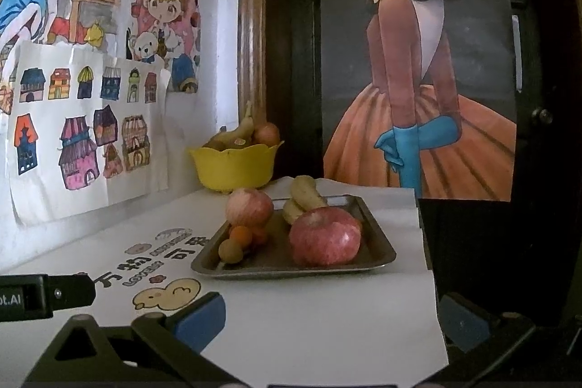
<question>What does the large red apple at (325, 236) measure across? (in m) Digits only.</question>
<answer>0.071</answer>
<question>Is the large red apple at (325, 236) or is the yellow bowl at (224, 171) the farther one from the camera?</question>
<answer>yellow bowl</answer>
